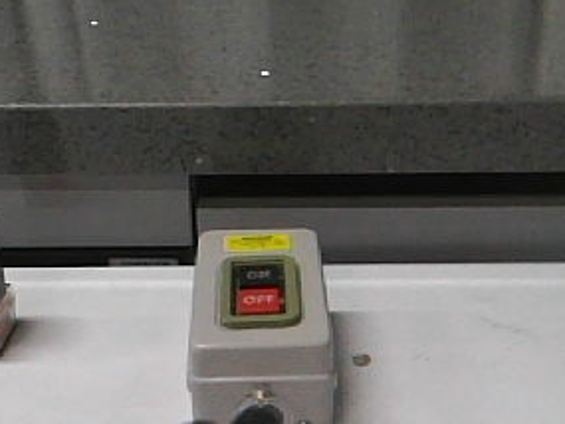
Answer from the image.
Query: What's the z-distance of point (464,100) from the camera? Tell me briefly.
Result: Close to 49 centimeters.
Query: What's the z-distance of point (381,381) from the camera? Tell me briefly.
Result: Close to 44 centimeters.
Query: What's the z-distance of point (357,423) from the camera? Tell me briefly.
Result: Close to 41 centimeters.
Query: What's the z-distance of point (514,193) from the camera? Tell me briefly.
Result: Close to 52 centimeters.
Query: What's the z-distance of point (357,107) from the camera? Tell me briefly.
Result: Close to 49 centimeters.
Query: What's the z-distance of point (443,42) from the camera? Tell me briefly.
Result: Close to 58 centimeters.
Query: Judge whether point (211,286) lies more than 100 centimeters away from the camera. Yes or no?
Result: no
